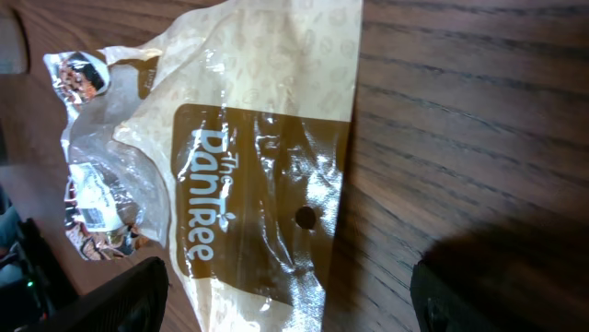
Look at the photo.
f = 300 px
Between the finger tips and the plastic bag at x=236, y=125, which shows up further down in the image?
In the image, the finger tips appear further down.

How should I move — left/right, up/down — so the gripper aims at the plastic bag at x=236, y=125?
Jog 0.019 m left and 0.040 m up.

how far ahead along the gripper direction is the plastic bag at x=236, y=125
About 0.028 m along the axis.

